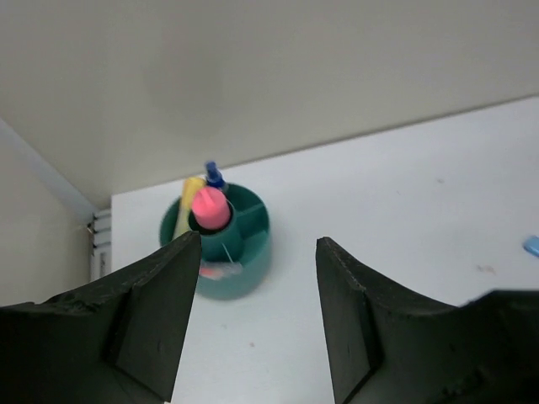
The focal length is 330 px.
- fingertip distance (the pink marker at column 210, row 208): 24.2 centimetres
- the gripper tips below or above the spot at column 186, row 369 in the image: Above
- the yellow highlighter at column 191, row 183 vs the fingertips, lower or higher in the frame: Higher
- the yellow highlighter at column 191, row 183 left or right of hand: Left
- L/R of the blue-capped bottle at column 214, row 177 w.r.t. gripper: Left
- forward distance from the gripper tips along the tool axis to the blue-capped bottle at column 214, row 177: 21.7 centimetres
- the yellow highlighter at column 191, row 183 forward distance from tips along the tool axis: 21.9 centimetres
